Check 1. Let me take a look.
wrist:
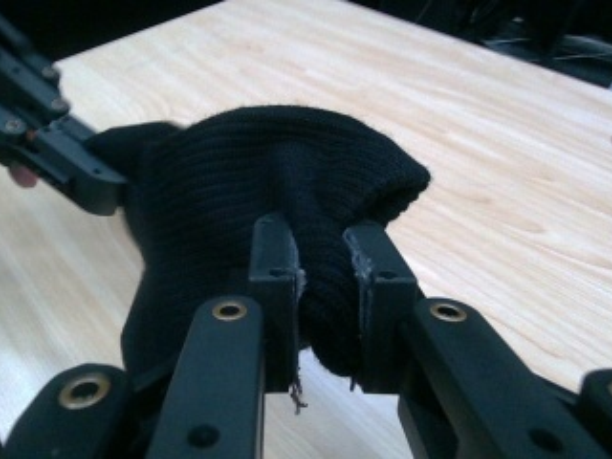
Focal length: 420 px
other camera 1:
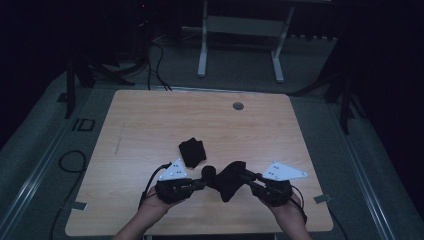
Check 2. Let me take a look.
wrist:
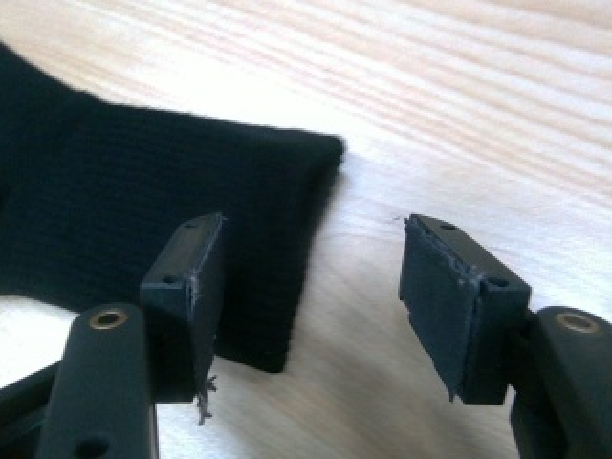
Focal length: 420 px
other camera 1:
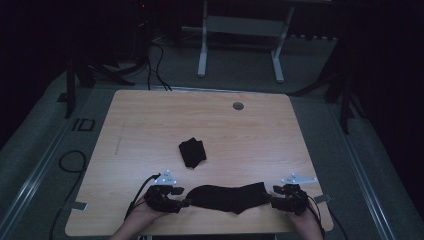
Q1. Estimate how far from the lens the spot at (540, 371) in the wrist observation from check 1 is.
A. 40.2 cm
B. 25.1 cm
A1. B

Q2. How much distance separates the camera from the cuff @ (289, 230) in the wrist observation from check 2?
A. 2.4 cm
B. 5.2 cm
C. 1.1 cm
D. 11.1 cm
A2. D

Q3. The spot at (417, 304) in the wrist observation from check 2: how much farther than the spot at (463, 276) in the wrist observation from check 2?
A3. 2.1 cm.

